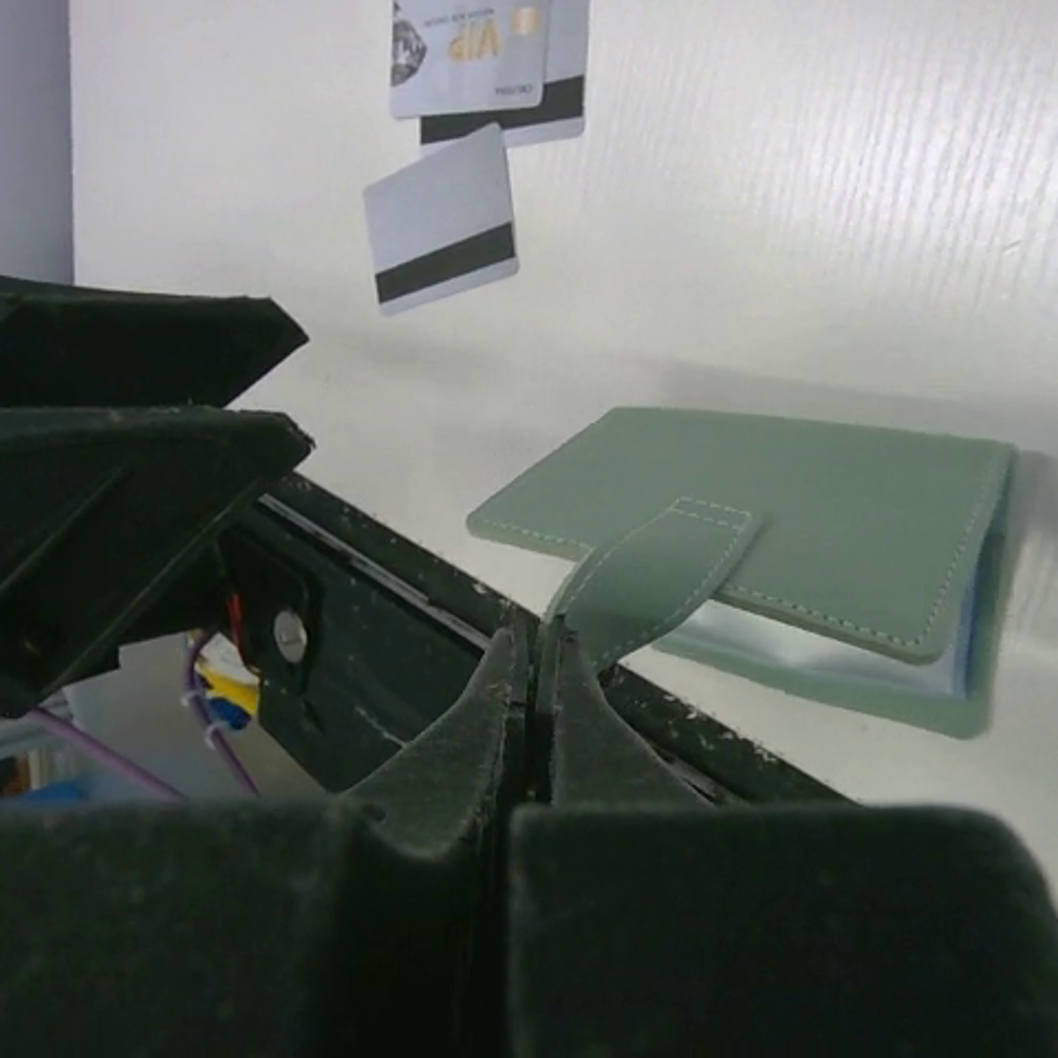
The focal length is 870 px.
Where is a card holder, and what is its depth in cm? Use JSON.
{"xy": [860, 596], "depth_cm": 15.9}
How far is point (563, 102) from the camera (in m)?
0.288
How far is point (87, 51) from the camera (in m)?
0.525
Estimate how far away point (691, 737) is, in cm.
29.7
